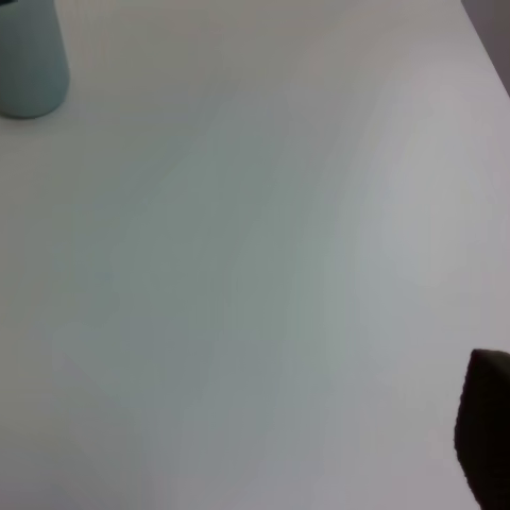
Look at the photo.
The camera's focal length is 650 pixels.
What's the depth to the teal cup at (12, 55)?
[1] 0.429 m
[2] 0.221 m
[1]

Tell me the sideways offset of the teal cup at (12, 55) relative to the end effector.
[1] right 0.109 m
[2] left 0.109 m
[2]

